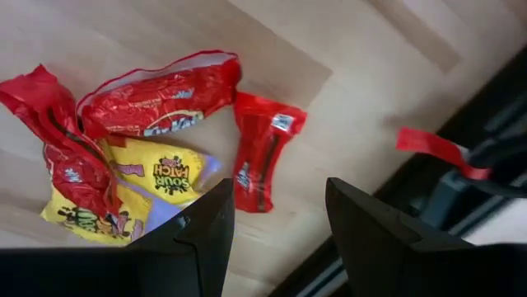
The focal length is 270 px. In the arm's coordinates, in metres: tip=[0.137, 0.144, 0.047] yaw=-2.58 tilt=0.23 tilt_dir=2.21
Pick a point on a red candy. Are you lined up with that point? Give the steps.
Red candy: pixel (263, 153)
Spot straight below the gripper: (281, 143)
Gap right in the picture ≈ -0.010 m
Gap up in the picture ≈ -0.006 m
Picture right, in the arm's axes = (cos(yaw), sin(yaw)) = (cos(-2.58), sin(-2.58)) = (-0.846, -0.533)
Picture up, in the arm's axes = (-sin(yaw), cos(yaw)) = (0.533, -0.846)
Move = gap right × picture right + gap up × picture up = -0.010 × (-0.846, -0.533) + (-0.006) × (0.533, -0.846) = (0.005, 0.010) m
Goal = tip + move = (0.137, 0.144) + (0.005, 0.010) = (0.142, 0.154) m
Length of the move = √(0.005² + 0.010²) = 0.011 m
Lined up (within 0.02 m)? 0.011 < 0.02, so yes
